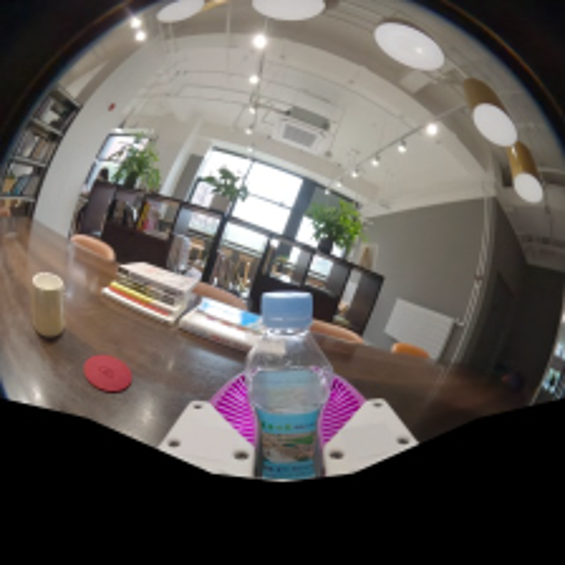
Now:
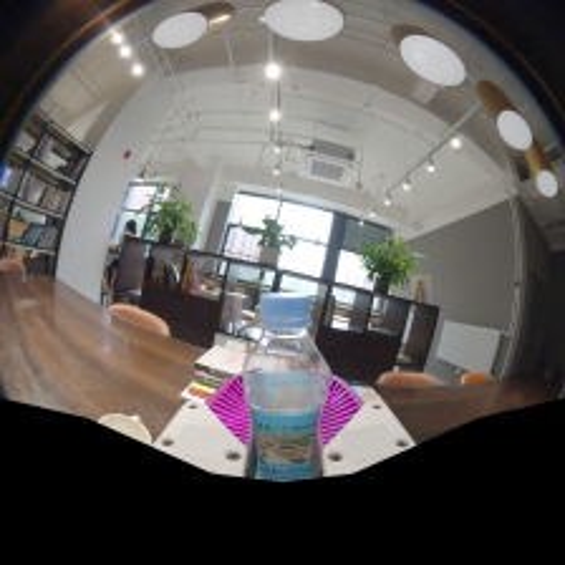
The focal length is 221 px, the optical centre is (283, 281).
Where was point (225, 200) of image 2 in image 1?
[198, 154]
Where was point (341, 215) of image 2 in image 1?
[309, 182]
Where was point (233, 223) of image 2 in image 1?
[202, 177]
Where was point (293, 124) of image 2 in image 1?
[276, 90]
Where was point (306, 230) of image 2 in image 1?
[269, 191]
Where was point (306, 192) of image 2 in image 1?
[278, 155]
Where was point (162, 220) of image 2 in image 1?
[129, 165]
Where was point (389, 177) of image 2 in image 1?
[363, 153]
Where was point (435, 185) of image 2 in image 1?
[408, 169]
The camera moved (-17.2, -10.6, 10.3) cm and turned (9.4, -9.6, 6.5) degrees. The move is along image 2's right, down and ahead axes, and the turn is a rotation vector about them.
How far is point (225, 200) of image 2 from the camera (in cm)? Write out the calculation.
Same point in image 1: (198, 154)
Lens distortion: too large to triangulate
Depth by eye ≈ 613.0 cm
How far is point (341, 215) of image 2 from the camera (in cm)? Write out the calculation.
Same point in image 1: (309, 182)
Lens distortion: too large to triangulate
Depth by eye ≈ 623.9 cm
